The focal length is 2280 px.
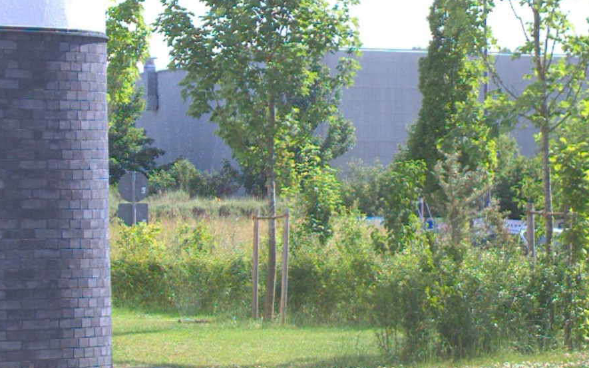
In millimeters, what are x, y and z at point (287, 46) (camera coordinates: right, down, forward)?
(-81, -1650, 27731)

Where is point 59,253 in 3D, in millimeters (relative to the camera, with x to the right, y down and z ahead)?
(-1906, 564, 18441)

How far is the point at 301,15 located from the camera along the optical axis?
27.8 m

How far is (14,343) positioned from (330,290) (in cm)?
1217

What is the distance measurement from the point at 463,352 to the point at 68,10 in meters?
4.50

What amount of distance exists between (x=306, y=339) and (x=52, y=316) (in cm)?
635

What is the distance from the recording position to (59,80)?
60.7 ft

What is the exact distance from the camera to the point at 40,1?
18.4 m

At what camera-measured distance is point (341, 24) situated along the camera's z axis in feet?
92.0

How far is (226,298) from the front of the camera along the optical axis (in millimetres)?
33014

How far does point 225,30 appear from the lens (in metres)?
28.4

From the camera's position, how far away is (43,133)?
18385 millimetres

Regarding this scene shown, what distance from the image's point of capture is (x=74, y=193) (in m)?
18.5

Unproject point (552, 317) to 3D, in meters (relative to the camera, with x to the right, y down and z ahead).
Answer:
(2.29, 1.18, 20.42)

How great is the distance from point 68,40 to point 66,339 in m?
2.42

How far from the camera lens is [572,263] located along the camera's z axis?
2149 centimetres
